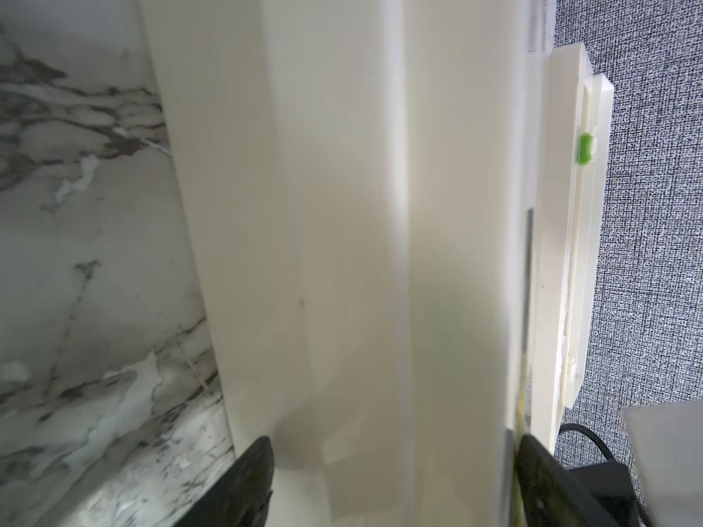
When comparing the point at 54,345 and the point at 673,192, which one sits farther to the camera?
the point at 673,192

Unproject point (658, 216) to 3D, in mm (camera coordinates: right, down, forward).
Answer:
(506, -74, 464)

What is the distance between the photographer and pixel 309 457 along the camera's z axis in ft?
0.30

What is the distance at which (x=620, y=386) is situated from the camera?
1.797 feet

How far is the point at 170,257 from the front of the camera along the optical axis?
96 mm

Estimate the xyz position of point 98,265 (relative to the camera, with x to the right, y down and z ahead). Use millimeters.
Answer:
(-61, 1, 85)

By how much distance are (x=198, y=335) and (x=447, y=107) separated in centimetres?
9.4

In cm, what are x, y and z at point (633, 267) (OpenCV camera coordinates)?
(49.4, 0.6, 49.6)

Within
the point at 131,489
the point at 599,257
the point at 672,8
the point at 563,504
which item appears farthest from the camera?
the point at 599,257

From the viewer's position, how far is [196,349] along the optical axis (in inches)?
4.10

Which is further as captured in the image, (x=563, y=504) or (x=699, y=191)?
(x=699, y=191)

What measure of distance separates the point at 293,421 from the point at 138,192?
71 millimetres

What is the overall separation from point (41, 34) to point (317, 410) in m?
0.10

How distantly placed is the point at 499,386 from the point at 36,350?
0.338 feet

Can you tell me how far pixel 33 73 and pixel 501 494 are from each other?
13.8 cm

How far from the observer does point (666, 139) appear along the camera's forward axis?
44.1 centimetres

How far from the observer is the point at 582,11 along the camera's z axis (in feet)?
1.54

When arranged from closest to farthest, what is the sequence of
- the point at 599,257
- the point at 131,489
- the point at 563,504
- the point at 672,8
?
the point at 563,504, the point at 131,489, the point at 672,8, the point at 599,257

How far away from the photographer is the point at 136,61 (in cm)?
8.7

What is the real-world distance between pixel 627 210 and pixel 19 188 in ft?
2.25

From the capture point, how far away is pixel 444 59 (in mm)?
53

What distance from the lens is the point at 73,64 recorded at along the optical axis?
3.12 inches

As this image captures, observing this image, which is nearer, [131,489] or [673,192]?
[131,489]
